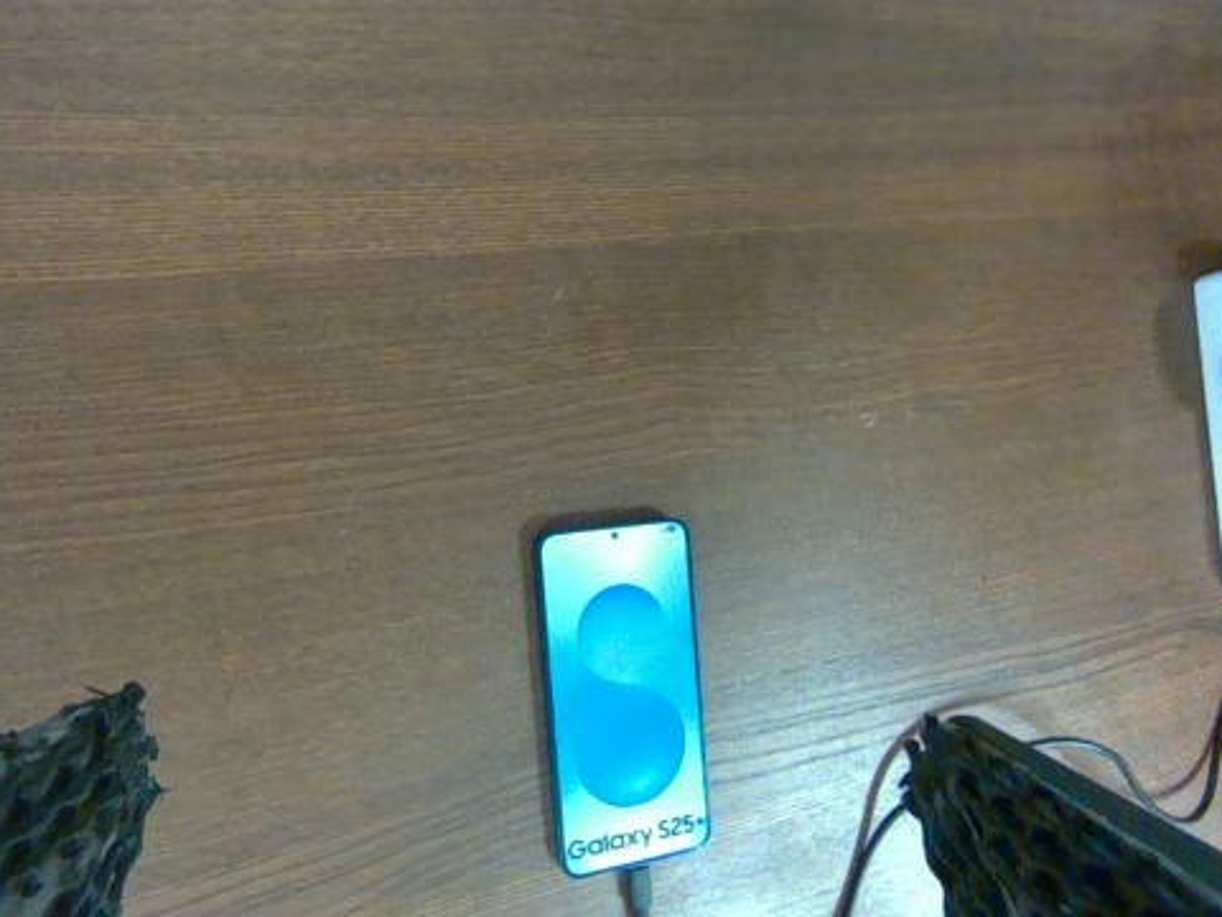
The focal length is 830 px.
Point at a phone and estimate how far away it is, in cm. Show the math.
Position in the image: (612, 571)
Endpoints: (611, 529), (635, 862)
Size in pixels = sqrt((635 - 611)**2 + (862 - 529)**2) = 334 px
Real size ~ 15.4 cm
Distance = focal length * real size / size in pixels = 830 * 15.4 / 334 = 38.3 cm
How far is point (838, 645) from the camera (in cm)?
42.7
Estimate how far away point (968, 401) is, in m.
0.459
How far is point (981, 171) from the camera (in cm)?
46.7
